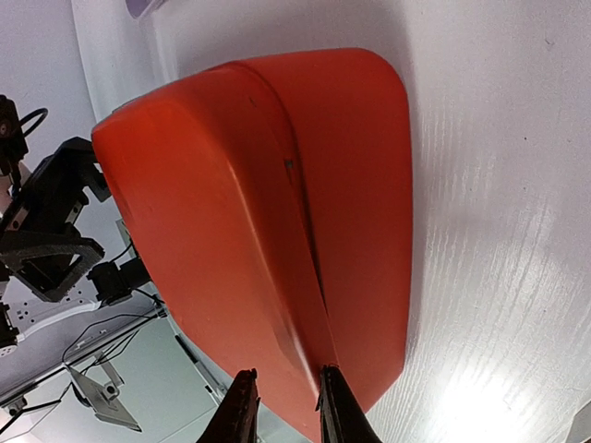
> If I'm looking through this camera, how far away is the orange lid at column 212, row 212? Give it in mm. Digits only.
84
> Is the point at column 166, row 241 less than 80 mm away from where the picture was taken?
nope
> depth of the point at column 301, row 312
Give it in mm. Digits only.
83
